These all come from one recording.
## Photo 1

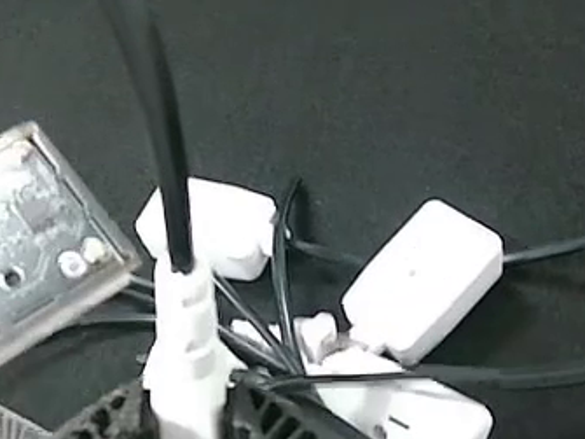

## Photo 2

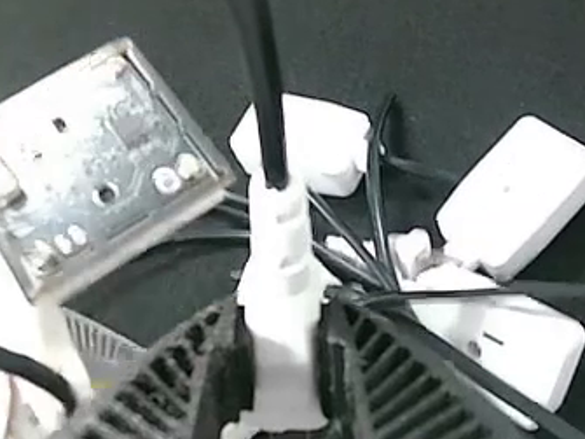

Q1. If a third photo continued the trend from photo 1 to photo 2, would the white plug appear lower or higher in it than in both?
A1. higher

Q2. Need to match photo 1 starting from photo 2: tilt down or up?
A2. up

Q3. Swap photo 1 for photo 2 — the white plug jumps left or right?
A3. right

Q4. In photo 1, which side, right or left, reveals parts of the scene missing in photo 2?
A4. right

